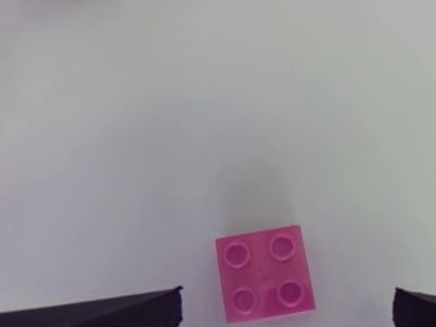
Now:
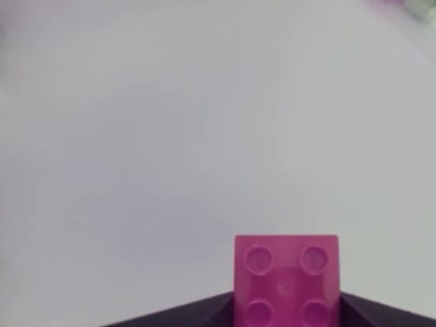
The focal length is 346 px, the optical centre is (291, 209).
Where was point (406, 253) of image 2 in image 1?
[371, 109]
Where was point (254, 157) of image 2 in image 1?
[171, 37]
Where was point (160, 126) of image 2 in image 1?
[78, 37]
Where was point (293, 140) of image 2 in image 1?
[217, 14]
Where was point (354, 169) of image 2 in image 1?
[291, 29]
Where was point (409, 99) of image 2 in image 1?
out of view
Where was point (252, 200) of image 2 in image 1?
[166, 76]
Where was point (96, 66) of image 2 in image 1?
[30, 10]
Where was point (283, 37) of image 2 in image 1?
out of view
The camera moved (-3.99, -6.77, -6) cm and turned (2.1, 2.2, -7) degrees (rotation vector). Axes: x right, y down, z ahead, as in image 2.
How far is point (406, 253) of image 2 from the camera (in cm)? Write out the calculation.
In image 1: (371, 109)
Lens distortion: too large to triangulate
Depth ≈ 22.4 cm
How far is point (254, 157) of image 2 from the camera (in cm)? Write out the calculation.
In image 1: (171, 37)
Lens distortion: too large to triangulate
Depth ≈ 24.0 cm
